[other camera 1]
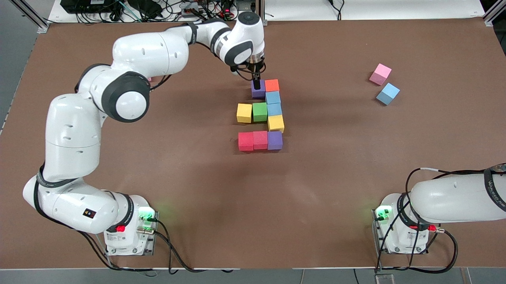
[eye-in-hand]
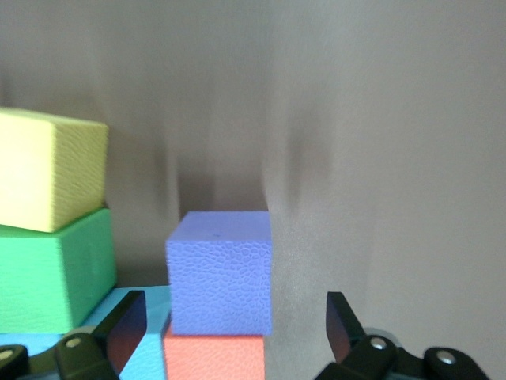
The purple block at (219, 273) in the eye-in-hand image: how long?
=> 8.1 cm
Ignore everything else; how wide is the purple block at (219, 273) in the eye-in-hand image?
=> 5.4 cm
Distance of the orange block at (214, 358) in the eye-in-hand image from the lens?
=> 17.3 cm
